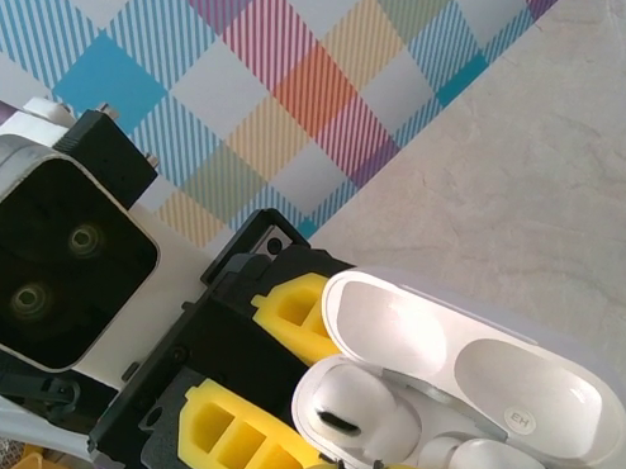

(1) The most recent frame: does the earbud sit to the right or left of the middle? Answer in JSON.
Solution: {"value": "right"}
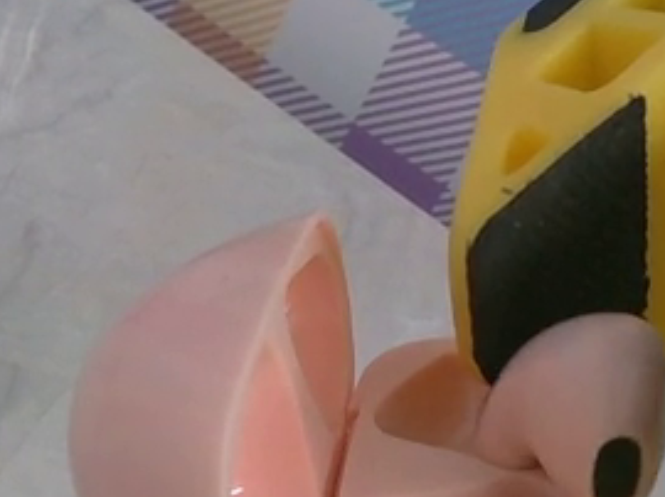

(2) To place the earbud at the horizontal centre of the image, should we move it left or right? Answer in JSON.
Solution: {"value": "left"}
